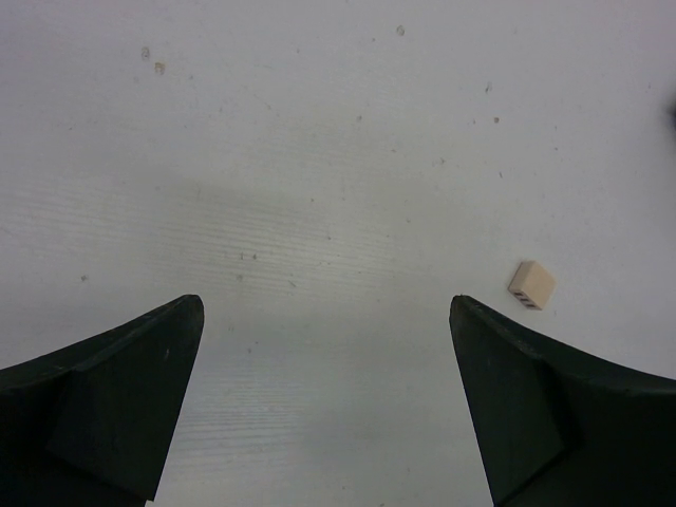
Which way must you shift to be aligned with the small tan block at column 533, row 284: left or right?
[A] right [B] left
A
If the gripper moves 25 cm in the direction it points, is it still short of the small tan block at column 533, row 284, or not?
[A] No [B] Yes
A
